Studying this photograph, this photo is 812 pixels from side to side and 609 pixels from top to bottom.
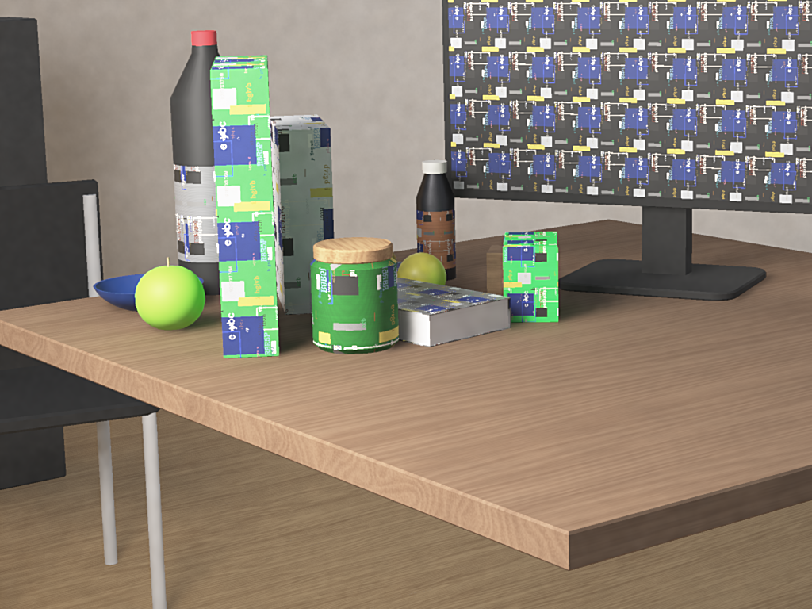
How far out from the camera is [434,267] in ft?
7.005

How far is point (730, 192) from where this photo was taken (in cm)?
216.9

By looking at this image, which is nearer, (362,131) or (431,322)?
(431,322)

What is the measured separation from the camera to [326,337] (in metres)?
1.907

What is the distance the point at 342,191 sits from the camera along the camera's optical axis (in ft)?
18.651

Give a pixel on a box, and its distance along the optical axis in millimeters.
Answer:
(300, 203), 2082 millimeters

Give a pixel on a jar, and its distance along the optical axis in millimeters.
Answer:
[354, 295], 1887 millimeters

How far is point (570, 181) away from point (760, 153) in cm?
23.7

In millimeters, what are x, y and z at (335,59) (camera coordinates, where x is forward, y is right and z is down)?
(5608, -214, -739)

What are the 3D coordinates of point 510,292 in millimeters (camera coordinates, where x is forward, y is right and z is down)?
(2028, 114, -13)

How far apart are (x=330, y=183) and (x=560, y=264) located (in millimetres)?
411

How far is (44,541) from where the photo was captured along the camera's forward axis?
4.262 meters

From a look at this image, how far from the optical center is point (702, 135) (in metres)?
2.171

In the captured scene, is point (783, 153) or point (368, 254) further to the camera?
point (783, 153)

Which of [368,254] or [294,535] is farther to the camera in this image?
[294,535]

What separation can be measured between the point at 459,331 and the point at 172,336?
0.313 meters

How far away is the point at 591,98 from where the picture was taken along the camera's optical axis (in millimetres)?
2223

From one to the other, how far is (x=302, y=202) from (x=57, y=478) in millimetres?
2836

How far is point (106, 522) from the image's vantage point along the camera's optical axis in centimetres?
407.9
